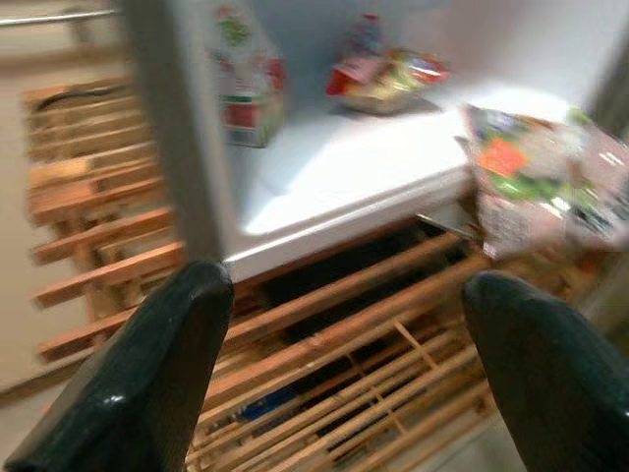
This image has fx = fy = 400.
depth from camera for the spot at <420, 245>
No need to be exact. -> 31 centimetres.
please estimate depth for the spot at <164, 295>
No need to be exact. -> 7 centimetres.
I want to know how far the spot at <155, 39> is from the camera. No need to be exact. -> 17 centimetres.
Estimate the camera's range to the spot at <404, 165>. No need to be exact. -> 32 centimetres.
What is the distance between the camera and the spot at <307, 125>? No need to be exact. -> 36 centimetres.
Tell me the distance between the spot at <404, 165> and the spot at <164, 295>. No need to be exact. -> 28 centimetres.
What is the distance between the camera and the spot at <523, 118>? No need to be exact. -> 32 centimetres.
